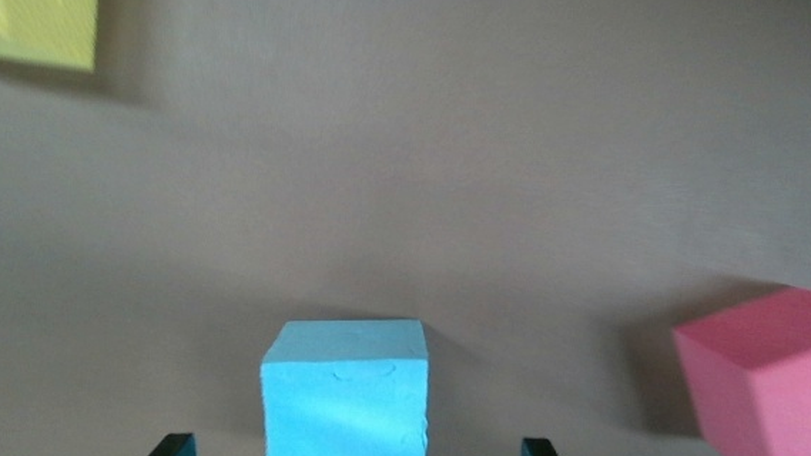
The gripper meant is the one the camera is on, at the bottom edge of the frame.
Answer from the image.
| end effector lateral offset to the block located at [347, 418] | left 0.8 centimeters |
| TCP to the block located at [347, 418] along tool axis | 3.5 centimeters |
